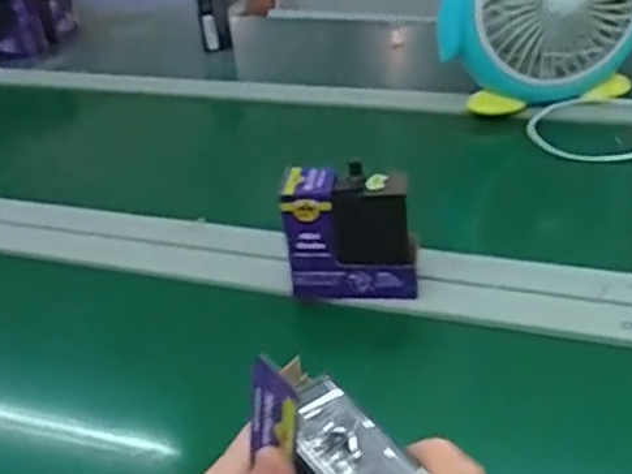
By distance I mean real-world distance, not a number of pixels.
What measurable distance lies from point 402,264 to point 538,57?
41.1 cm

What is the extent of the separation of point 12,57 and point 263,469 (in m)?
1.247

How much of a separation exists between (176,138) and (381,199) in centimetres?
104.1

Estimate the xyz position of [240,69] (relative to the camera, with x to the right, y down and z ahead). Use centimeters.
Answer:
(-12.6, -27.9, 128.1)

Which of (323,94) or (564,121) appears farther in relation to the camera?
(323,94)

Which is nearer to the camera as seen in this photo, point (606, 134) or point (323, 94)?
point (606, 134)

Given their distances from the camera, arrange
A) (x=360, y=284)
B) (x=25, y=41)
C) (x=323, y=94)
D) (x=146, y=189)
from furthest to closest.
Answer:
(x=146, y=189), (x=25, y=41), (x=323, y=94), (x=360, y=284)

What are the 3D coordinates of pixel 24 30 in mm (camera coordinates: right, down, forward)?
(-511, -362, 1364)

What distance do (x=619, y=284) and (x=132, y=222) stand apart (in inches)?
18.05

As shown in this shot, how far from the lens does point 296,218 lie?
1.957 feet

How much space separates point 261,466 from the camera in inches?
13.36

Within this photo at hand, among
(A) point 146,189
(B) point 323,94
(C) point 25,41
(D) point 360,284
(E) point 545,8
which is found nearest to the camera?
(D) point 360,284

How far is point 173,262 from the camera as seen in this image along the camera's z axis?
2.397 feet

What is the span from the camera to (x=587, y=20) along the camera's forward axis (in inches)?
34.97

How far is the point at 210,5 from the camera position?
1.211m

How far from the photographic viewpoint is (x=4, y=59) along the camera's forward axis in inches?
54.73

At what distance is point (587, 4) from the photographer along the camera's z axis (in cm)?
86.3

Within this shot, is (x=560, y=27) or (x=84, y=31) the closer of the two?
(x=560, y=27)

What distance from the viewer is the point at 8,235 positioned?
833 millimetres

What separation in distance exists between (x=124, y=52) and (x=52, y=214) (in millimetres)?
719

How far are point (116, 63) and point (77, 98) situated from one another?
13.7 cm

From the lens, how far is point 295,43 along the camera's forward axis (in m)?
1.329

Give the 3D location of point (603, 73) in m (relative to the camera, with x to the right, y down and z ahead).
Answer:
(0.343, -0.195, 0.898)
